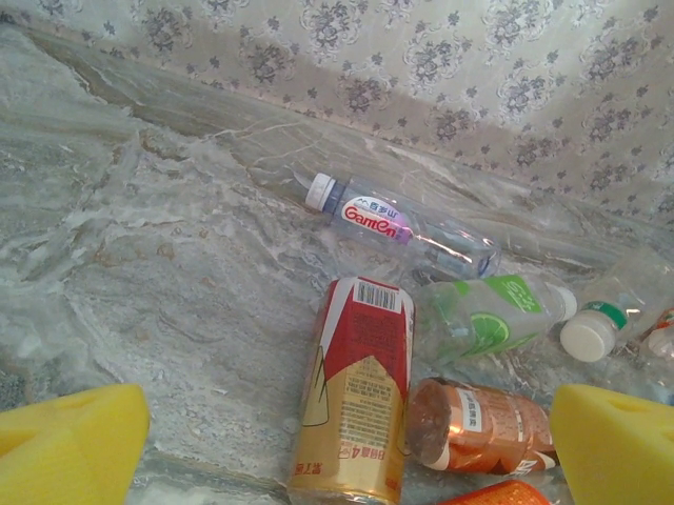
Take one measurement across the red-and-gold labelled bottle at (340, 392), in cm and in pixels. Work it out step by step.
Actual size ≈ 6.3 cm
Endpoints: (304, 388), (405, 400)
Size in the image = √((405 − 304)² + (400 − 388)²) = 102 px
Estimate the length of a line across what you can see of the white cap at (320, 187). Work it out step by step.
Actual size ≈ 3.2 cm
Endpoints: (312, 207), (326, 174)
Size in the image = √((326 − 312)² + (207 − 174)²) = 36 px
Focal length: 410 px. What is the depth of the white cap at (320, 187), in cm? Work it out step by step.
Distance = focal length × actual size / size in the image = 410 × 3.2 / 36 = 36.4 cm
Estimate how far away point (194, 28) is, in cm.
44.3
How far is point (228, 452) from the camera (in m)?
0.261
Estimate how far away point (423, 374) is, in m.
0.335
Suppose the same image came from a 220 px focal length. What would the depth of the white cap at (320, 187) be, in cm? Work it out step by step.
Distance = focal length × actual size / size in the image = 220 × 3.2 / 36 = 19.6 cm
